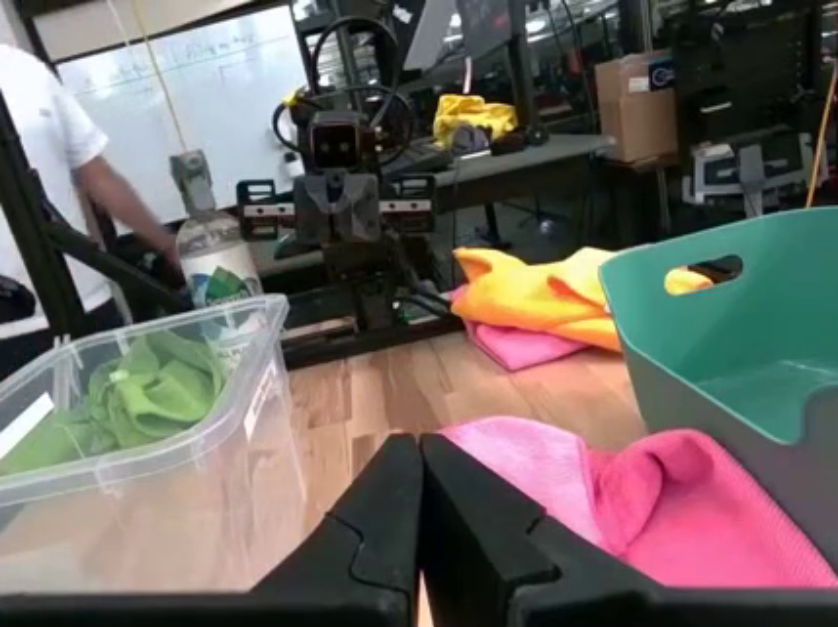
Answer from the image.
### Suppose the image is mirrored across its vertical midline. Is the pink towel located at <661, 501> then right or left of centre?
Left

### Would lifting the cloth located at <153, 391> straight up in the picture leave it on the left side of the image?
Yes

### To find the pink towel located at <661, 501> in a copy of this photo flipped top-to-bottom, should you look on the left or right?
Right

